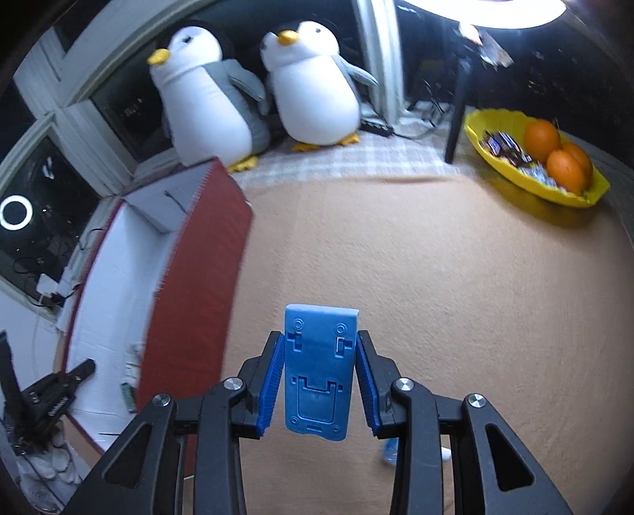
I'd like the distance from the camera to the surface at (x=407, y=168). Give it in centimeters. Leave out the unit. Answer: 29.8
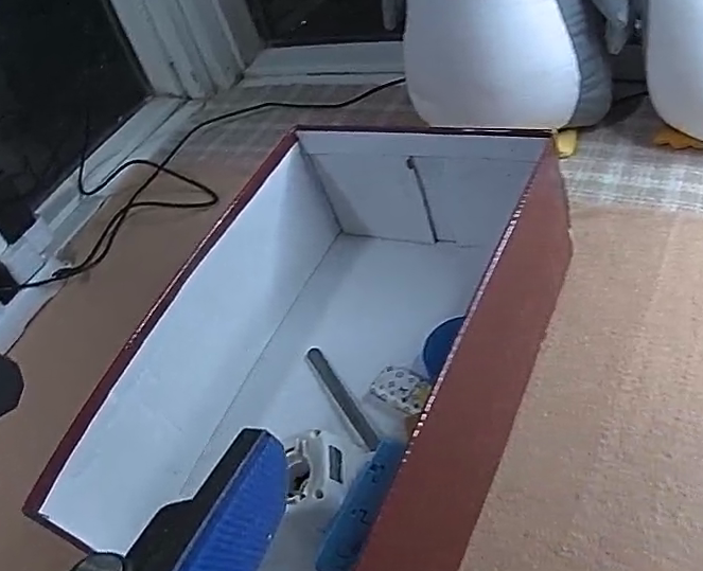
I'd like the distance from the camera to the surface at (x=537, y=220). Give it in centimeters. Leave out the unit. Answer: 34.8
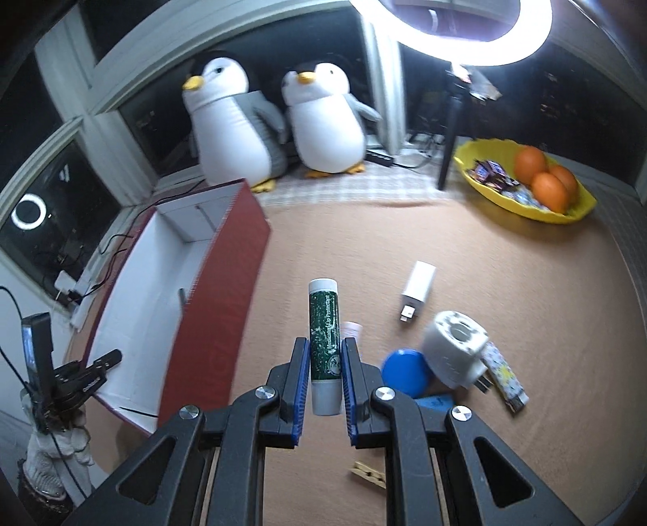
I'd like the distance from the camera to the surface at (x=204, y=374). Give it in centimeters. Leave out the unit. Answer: 21.1
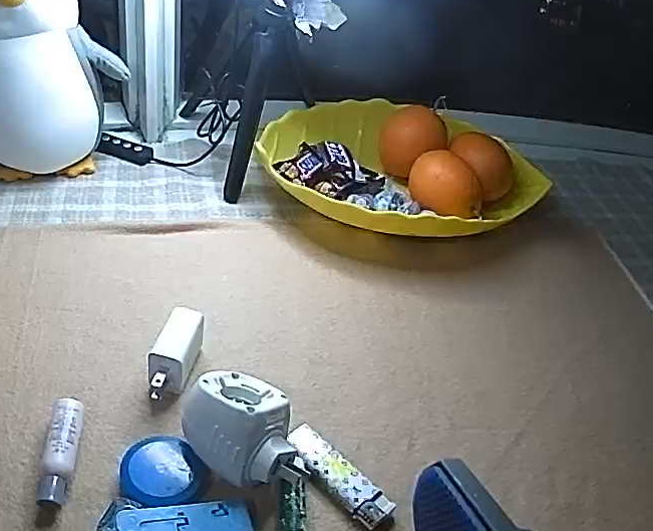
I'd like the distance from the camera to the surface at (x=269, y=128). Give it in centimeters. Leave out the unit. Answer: 60.0
